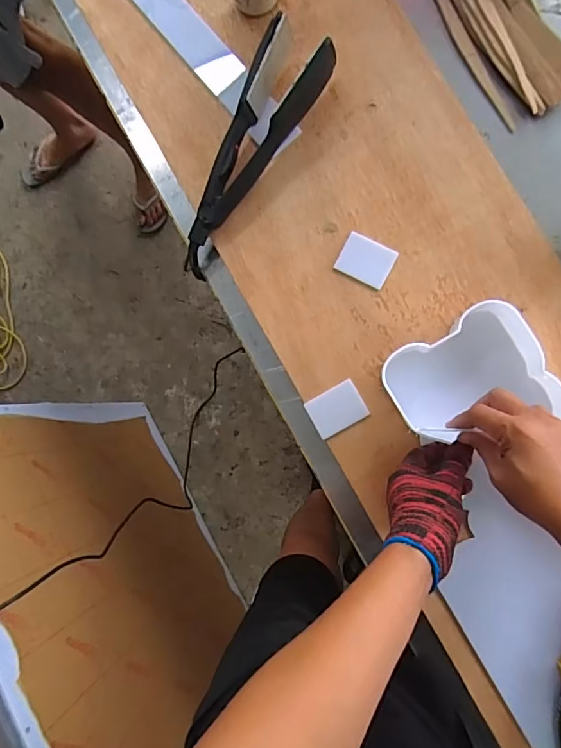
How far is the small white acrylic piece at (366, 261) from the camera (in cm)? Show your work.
Edges: (341, 248), (390, 273)
True span ≈ 6.6 cm
Apparent span = sqrt((390 - 341)^2 + (273 - 248)^2) = 55 px
Focal length ≈ 480 px
Distance = focal length * true span / apparent span = 480 * 6.6 / 55 = 57.6 cm
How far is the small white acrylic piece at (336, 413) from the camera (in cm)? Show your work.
Edges: (312, 423), (361, 396)
True span ≈ 6.7 cm
Apparent span = sqrt((361 - 312)^2 + (423 - 396)^2) = 56 px
Distance = focal length * true span / apparent span = 480 * 6.7 / 56 = 57.4 cm
